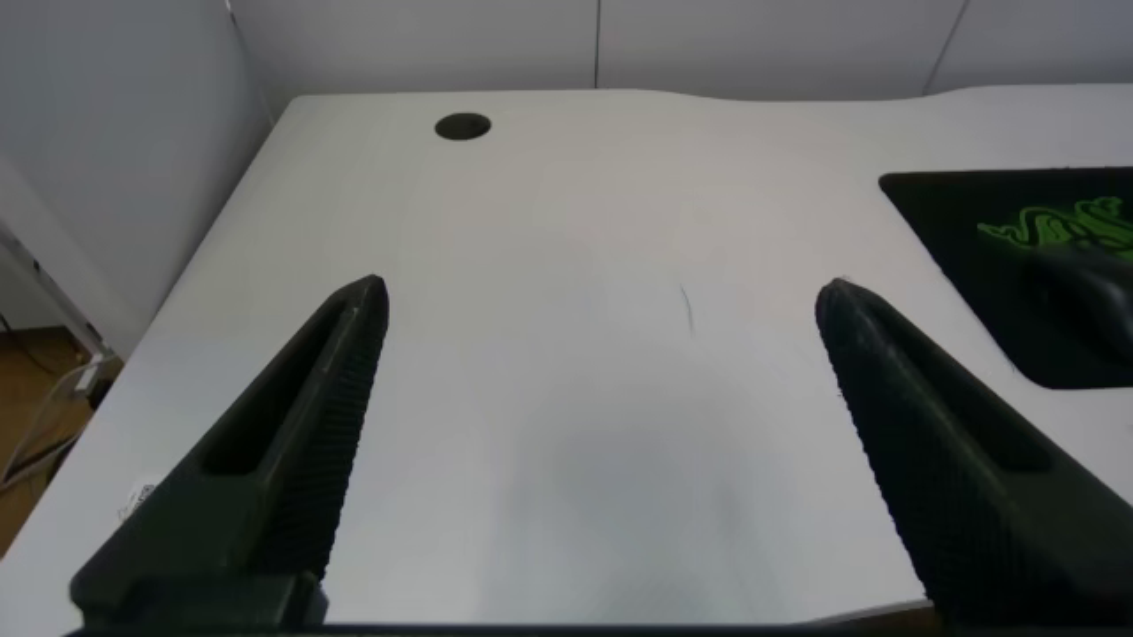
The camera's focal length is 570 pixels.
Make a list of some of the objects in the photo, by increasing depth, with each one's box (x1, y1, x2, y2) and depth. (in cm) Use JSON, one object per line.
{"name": "black computer mouse", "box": [1025, 244, 1133, 365], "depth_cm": 39.8}
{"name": "black mouse pad", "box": [880, 168, 1133, 389], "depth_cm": 48.1}

